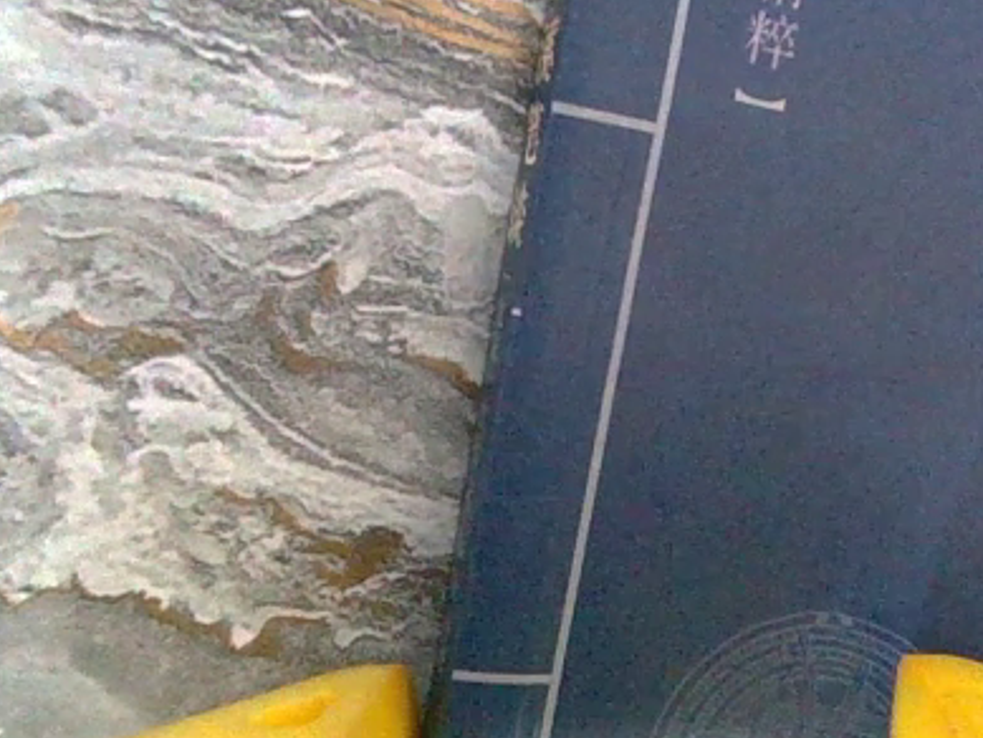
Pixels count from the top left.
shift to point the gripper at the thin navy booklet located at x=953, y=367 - Right 28 millimeters / up 30 millimeters
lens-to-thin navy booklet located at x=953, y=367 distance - 91 millimeters
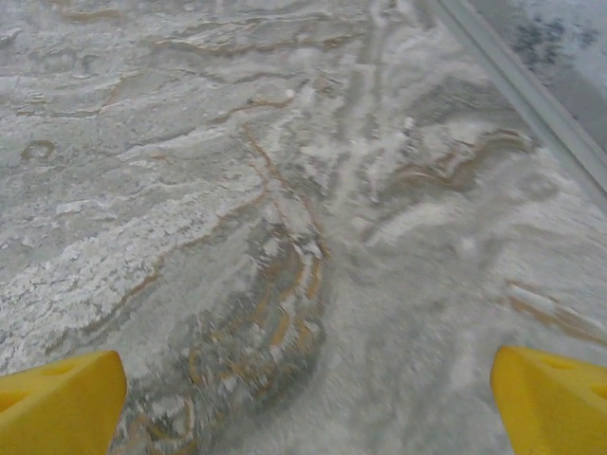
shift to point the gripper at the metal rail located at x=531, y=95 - Right 124 millimeters / up 52 millimeters
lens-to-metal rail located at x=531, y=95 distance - 201 millimeters
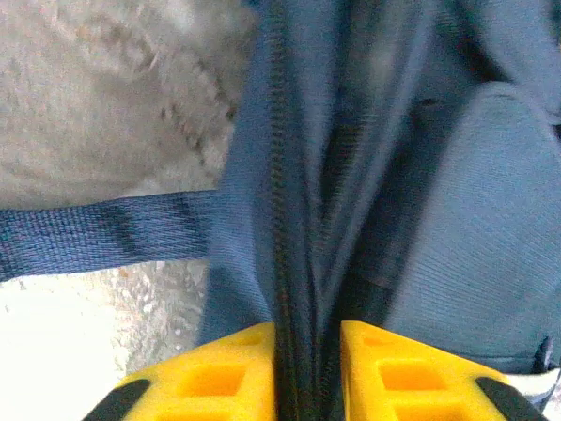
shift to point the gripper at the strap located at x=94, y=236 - Left 68 millimeters / up 13 millimeters
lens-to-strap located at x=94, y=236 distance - 115 millimeters
